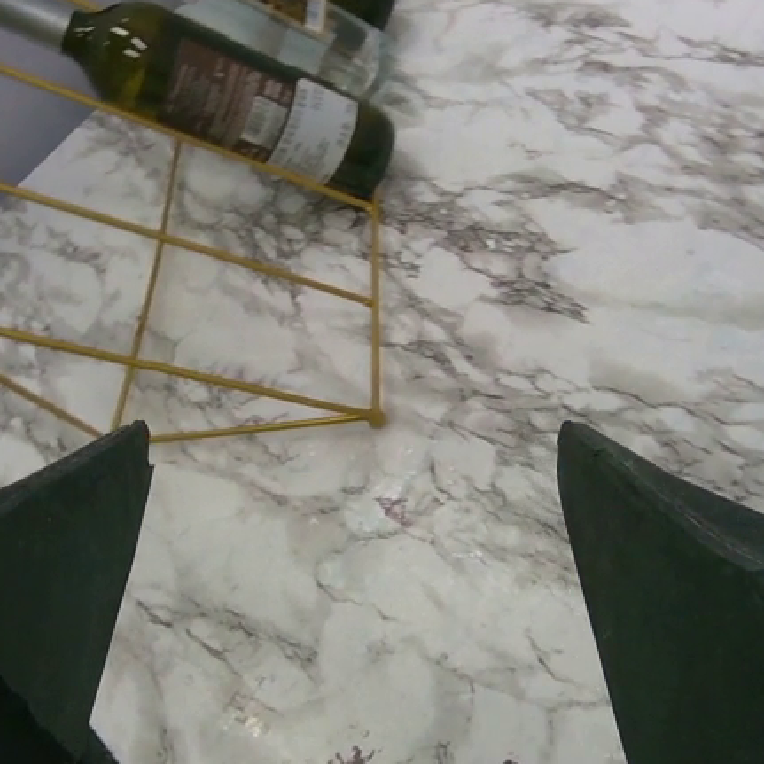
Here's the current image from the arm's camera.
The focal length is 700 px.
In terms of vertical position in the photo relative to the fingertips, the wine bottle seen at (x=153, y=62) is further up.
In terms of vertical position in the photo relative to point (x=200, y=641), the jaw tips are further up.
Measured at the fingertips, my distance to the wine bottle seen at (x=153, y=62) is 14.4 in.
